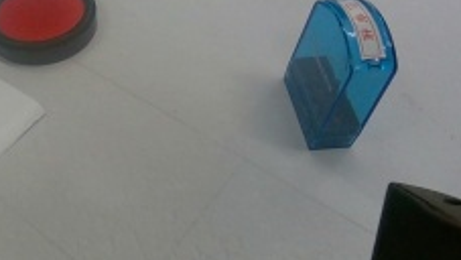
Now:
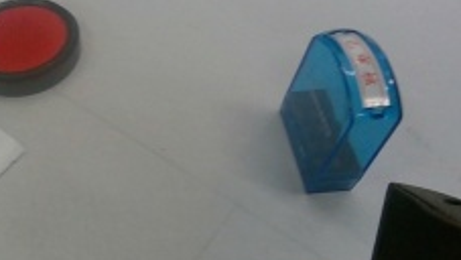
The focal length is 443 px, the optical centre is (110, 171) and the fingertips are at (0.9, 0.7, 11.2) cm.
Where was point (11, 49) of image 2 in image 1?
[32, 22]
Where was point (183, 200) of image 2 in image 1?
[195, 155]
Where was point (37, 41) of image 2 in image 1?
[56, 15]
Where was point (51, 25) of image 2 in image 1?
[70, 1]
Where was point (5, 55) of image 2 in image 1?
[26, 27]
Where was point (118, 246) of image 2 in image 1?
[135, 195]
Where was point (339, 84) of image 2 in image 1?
[339, 44]
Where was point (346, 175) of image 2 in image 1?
[345, 130]
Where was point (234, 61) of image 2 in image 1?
[241, 35]
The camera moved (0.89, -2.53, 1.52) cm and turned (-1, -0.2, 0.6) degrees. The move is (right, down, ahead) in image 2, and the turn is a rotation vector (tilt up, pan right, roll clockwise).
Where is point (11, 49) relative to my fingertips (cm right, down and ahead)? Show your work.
Same point in image 1: (32, 22)
Lens distortion: small
Without the rotation = (32, 22) rotated by (1, 0.2, -0.6) degrees = (32, 14)
Parallax in y = 14 - 49 = -35 px
Pixels from centre = 14 - 171 = -157 px
Depth = (focal length * move down - pixels from centre * move ahead) / parallax = (443 * (-2.53) - (-157) * 1.52) / (-35) = (-1120.79 - (-238.64)) / (-35) = -882.15 / (-35) = 25.2 cm
Right of the camera = (x - centre x) * depth / focal length = (11 - 110) * 25.2 / 443 = -5.6 cm
Down from the camera = (y - centre y) * depth / focal length = (49 - 171) * 25.2 / 443 = -6.9 cm
From the fingertips = (right, down, depth) - fingertips = (-5.6, -6.9, 25.2) - (0.9, 0.7, 11.2) = (-6.5, -7.6, 14.0) cm
Between the fingers? no
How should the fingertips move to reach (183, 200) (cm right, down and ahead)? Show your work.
Same point in image 1: (195, 155)
Lens distortion: small
Without the rotation = (195, 155) rotated by (1, 0.2, -0.6) degrees = (196, 146)
Parallax in y = 146 - 200 = -54 px
Pixels from centre = 146 - 171 = -25 px
Depth = (focal length * move down - pixels from centre * move ahead) / parallax = (443 * (-2.53) - (-25) * 1.52) / (-54) = (-1120.79 - (-38)) / (-54) = -1082.79 / (-54) = 20.1 cm
Right of the camera = (x - centre x) * depth / focal length = (183 - 110) * 20.1 / 443 = 3.3 cm
Down from the camera = (y - centre y) * depth / focal length = (200 - 171) * 20.1 / 443 = 1.3 cm
From the fingertips = (right, down, depth) - fingertips = (3.3, 1.3, 20.1) - (0.9, 0.7, 11.2) = (2.4, 0.6, 8.9) cm
Between the fingers? no
